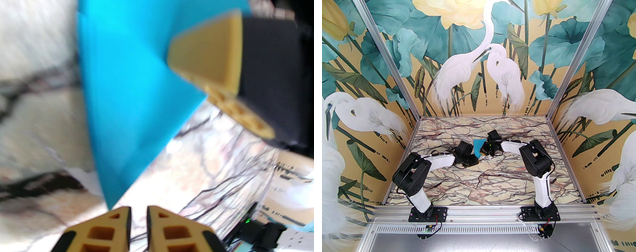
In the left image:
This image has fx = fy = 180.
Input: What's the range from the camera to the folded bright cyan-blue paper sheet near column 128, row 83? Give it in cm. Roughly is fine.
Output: Roughly 9 cm.
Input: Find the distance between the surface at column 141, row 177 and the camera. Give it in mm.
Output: Roughly 110 mm.
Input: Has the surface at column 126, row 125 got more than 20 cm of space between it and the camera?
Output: No.
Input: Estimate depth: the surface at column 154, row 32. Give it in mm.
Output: Roughly 87 mm.
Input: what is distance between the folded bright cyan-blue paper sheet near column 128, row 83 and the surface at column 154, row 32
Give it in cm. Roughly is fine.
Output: Roughly 3 cm.
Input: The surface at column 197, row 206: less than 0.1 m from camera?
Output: No.
